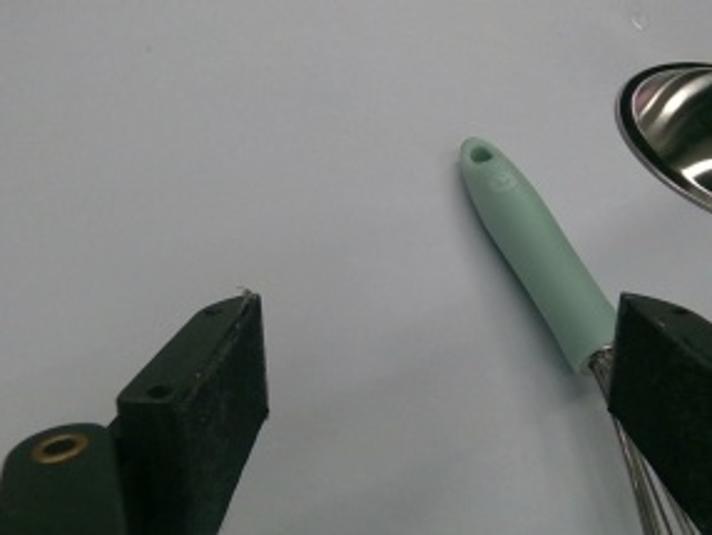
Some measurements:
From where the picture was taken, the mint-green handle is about 8.0 inches away.
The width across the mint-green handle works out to 0.8 inches.
